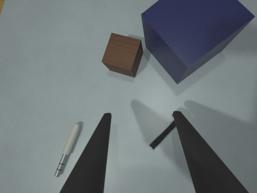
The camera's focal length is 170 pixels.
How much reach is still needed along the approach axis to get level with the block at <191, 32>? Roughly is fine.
approximately 2 centimeters

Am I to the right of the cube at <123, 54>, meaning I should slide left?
yep

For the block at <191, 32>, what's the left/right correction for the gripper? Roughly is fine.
right: 4 centimeters

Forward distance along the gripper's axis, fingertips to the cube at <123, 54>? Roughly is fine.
approximately 5 centimeters

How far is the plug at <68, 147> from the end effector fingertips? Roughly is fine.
approximately 11 centimeters

